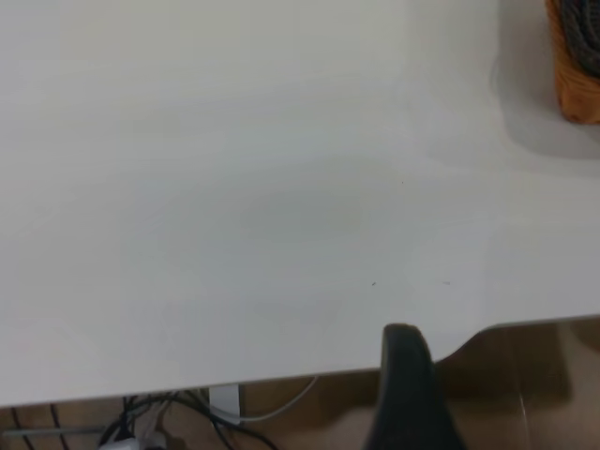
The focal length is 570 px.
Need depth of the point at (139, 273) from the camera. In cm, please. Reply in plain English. The image puts the point at (139, 273) at a depth of 48.5cm.
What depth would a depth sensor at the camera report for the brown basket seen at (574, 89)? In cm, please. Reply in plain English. The brown basket seen at (574, 89) appears at a camera distance of 46.2cm.
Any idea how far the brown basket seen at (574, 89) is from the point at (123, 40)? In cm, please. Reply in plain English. The vector from the brown basket seen at (574, 89) to the point at (123, 40) has a length of 41.2cm.
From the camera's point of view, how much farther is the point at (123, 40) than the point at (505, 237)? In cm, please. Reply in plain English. In this image, the point at (123, 40) is behind the point at (505, 237) by roughly 7.6cm.
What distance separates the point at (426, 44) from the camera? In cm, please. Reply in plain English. In camera coordinates, the point at (426, 44) has a depth of 55.9cm.
